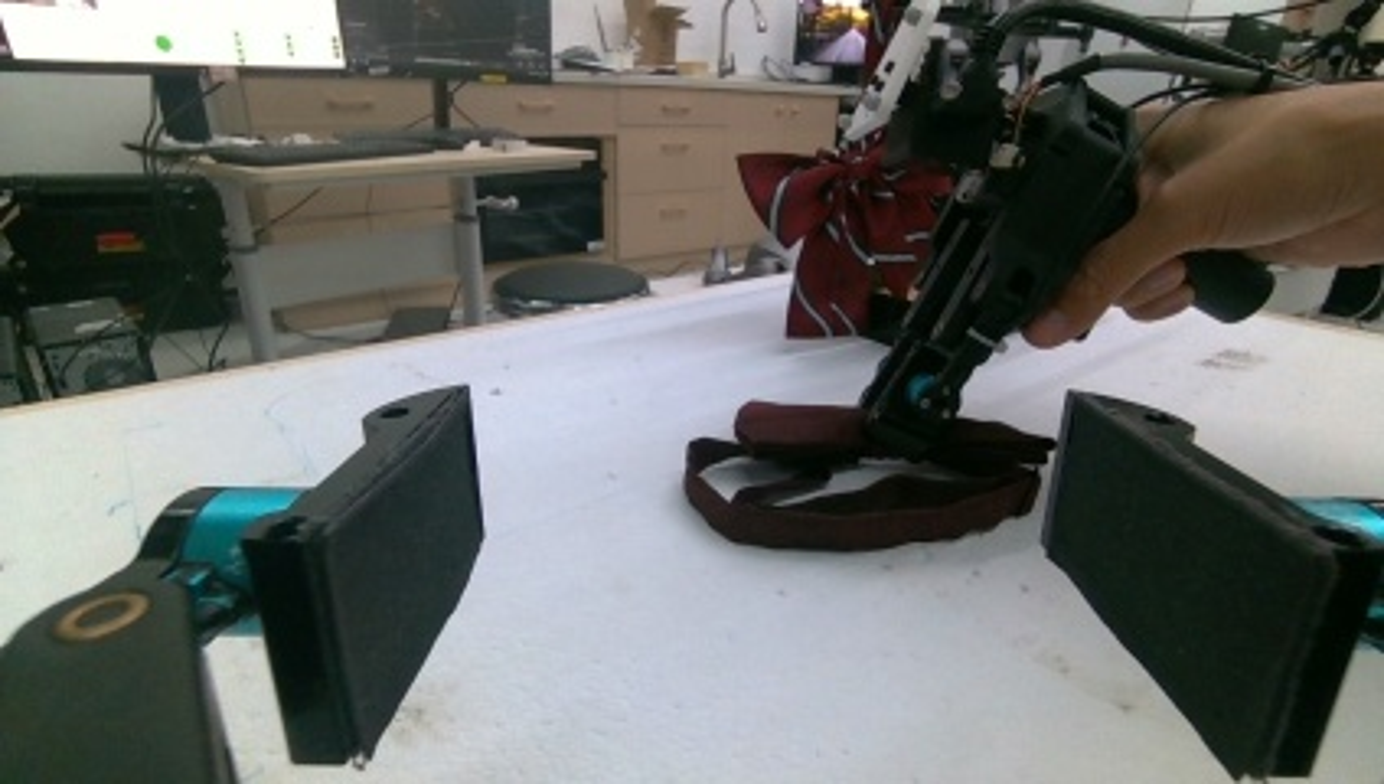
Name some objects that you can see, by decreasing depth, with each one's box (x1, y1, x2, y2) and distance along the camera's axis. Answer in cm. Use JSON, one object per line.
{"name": "wooden drawer cabinet", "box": [721, 95, 839, 245], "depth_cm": 321.0}
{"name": "wooden drawer cabinet", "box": [617, 189, 721, 258], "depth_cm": 310.7}
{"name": "wooden drawer cabinet", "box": [617, 127, 725, 196], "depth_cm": 290.4}
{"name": "wooden drawer cabinet", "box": [620, 88, 728, 127], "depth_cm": 279.1}
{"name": "wooden drawer cabinet", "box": [454, 85, 617, 137], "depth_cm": 249.6}
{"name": "wooden drawer cabinet", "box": [212, 78, 431, 137], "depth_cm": 200.6}
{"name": "wooden drawer cabinet", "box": [248, 186, 369, 225], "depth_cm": 192.6}
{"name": "white desk", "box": [193, 147, 594, 363], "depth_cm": 142.3}
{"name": "black round stool", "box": [493, 261, 650, 317], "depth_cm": 137.8}
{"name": "dark red striped bow", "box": [738, 140, 950, 336], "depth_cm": 40.6}
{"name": "dark red fabric strap", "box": [685, 402, 1054, 552], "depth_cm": 26.1}
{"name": "white desk", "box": [0, 278, 1384, 784], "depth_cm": 19.0}

